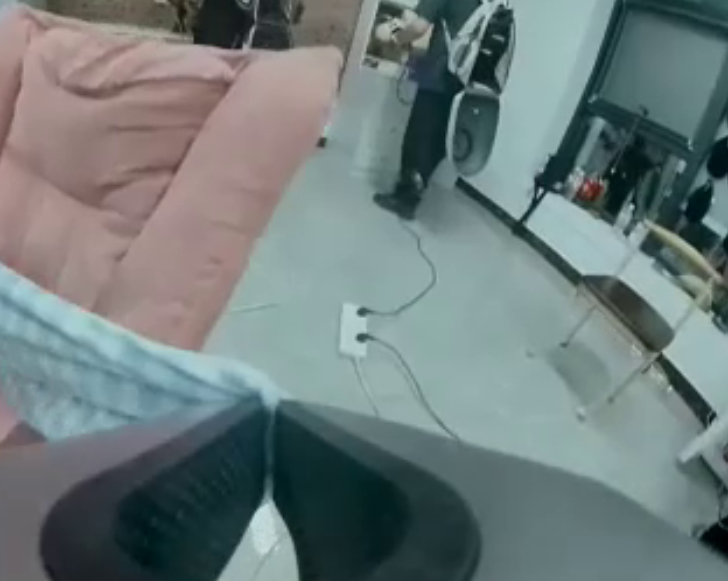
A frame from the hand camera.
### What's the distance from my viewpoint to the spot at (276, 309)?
1.24 meters

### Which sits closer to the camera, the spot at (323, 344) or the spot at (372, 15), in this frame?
the spot at (323, 344)

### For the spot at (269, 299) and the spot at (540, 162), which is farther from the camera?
the spot at (540, 162)

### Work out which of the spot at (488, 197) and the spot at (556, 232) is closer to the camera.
the spot at (556, 232)

